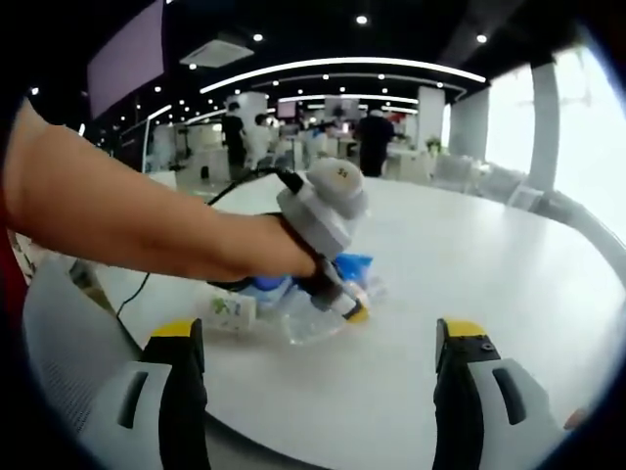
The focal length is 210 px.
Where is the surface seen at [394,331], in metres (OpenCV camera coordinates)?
(0.113, 0.146, 0.261)

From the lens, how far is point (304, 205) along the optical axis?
0.172 m

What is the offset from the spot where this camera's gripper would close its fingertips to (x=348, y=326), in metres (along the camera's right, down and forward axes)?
(0.035, 0.083, 0.148)

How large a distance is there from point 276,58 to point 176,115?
321.9 centimetres

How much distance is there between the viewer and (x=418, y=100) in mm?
4277

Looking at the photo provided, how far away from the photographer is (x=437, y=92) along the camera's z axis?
394.6 cm

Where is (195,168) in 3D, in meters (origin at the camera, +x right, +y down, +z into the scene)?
(-3.161, -1.612, 4.558)

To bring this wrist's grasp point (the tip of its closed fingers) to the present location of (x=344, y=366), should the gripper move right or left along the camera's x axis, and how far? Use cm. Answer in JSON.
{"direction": "right", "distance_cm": 2.3}

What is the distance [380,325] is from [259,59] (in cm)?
509.4

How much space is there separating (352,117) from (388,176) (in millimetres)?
1209

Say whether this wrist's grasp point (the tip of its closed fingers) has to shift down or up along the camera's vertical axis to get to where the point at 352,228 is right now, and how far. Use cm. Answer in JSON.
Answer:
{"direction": "up", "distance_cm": 5.8}

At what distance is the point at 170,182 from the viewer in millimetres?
1688

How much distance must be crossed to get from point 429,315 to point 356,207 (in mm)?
239

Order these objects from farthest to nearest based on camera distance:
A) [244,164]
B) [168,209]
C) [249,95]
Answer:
[249,95] > [244,164] > [168,209]

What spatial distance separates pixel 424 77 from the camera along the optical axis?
3.544 metres

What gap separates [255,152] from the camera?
2933mm

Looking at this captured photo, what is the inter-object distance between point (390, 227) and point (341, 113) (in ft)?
10.575

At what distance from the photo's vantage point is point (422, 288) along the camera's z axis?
339 millimetres

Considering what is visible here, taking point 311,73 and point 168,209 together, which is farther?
point 311,73

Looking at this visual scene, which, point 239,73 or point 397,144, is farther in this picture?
point 397,144

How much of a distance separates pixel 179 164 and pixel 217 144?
1.182m

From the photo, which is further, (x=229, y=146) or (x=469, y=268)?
(x=229, y=146)

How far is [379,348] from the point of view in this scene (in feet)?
0.781

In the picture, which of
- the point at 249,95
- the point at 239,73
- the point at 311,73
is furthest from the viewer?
the point at 249,95

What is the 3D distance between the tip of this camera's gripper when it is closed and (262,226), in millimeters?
86

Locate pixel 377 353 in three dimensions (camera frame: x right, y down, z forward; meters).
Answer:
(0.079, 0.162, 0.231)

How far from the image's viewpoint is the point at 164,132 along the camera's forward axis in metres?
3.848
